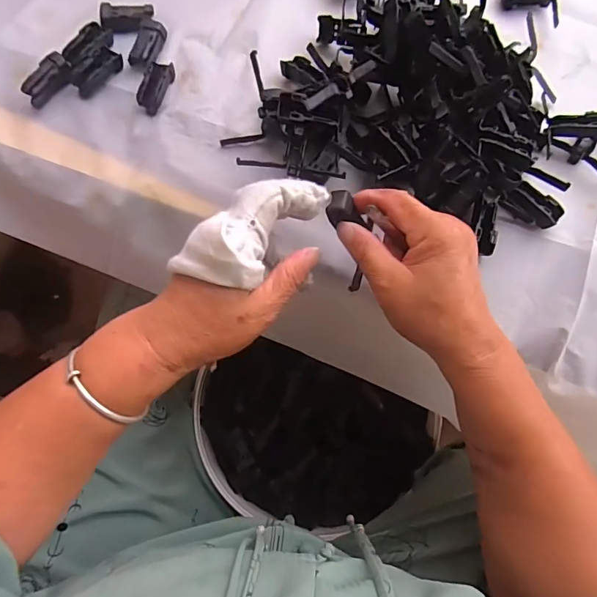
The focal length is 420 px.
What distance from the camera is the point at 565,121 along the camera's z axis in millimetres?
344

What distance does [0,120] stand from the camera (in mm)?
371

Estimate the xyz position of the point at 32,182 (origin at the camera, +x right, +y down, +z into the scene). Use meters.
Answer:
(-0.219, -0.095, 0.365)

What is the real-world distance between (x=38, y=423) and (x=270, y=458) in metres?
0.28

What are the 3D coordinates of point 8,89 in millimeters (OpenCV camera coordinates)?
(-248, -179, 382)

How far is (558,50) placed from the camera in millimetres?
393

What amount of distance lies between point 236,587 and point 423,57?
367 millimetres

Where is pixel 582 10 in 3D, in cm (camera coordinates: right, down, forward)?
(27.6, -27.8, 40.3)

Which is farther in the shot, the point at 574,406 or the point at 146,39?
the point at 146,39

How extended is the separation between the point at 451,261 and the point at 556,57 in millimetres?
298

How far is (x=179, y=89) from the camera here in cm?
38.1

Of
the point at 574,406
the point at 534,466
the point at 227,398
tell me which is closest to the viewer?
the point at 534,466

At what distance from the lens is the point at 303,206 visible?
264 millimetres

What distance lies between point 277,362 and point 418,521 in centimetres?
21.1

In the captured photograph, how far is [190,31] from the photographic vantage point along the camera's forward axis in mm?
402

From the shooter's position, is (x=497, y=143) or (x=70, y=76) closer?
(x=497, y=143)

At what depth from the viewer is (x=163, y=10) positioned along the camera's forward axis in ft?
1.35

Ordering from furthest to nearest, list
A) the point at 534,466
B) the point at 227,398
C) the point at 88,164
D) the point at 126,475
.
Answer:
the point at 227,398 → the point at 126,475 → the point at 88,164 → the point at 534,466

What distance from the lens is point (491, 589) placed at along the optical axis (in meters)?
0.28

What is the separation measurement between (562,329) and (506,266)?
0.06 meters

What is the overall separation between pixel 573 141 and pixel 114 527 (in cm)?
52.6

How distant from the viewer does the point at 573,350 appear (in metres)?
0.30

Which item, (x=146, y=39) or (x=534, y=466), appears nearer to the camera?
(x=534, y=466)
